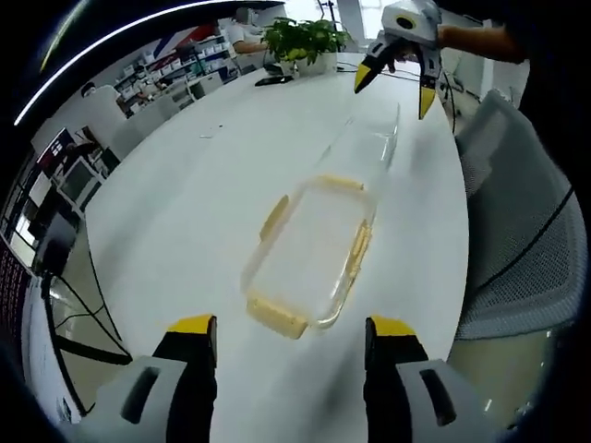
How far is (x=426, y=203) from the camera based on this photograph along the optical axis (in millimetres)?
220

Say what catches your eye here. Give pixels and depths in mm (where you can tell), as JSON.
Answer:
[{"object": "clear container", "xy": [367, 144]}, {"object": "white table", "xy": [185, 204], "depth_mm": 304}, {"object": "yellow-latched lid", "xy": [309, 251], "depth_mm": 214}]

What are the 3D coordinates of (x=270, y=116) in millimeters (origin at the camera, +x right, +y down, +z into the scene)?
(-56, -284, 439)

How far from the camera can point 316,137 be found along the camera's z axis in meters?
0.342

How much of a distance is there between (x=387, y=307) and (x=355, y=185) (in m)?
0.161

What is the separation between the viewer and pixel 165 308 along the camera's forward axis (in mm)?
202

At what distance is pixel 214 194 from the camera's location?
0.300 metres

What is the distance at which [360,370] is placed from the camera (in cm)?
13.5

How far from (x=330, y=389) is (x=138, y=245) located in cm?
36.4

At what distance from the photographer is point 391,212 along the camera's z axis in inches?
8.74

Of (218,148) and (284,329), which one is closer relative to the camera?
(284,329)

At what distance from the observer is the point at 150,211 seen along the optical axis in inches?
12.64

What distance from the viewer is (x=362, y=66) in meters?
0.193

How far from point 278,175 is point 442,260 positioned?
258 millimetres

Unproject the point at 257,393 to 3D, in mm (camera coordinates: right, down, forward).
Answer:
(-34, 160, 137)

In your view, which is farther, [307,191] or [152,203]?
[152,203]

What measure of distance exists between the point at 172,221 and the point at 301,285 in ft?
0.801

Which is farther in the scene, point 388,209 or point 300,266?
point 388,209
